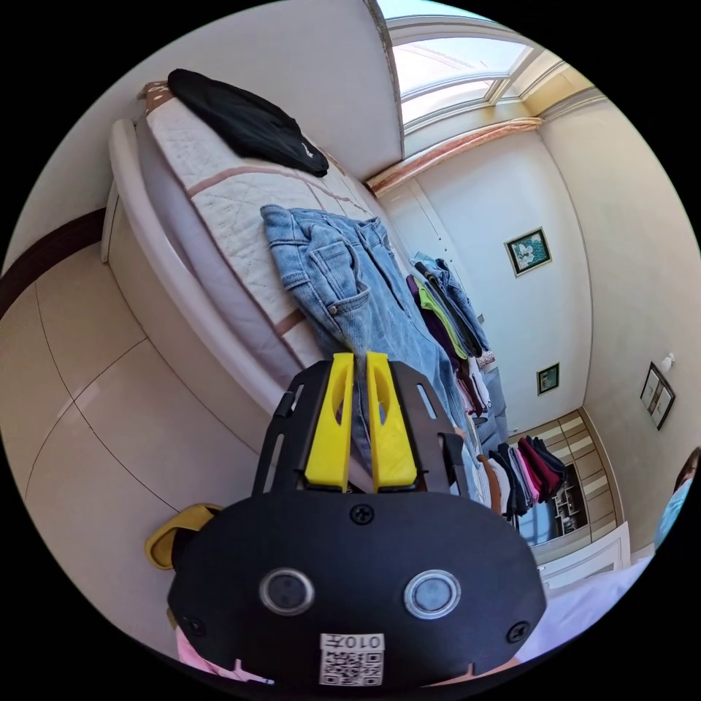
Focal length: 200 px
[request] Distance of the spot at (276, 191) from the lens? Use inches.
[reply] About 8.6 inches from the camera.
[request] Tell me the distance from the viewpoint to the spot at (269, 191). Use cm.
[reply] It's roughly 20.9 centimeters from the lens.
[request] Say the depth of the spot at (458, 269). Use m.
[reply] That's 2.384 meters.
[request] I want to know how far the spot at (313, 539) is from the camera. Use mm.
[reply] Close to 40 millimeters.
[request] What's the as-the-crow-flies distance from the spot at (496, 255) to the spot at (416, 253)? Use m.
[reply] I'd say 1.105 meters.
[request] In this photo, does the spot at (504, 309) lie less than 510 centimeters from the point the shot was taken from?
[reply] Yep
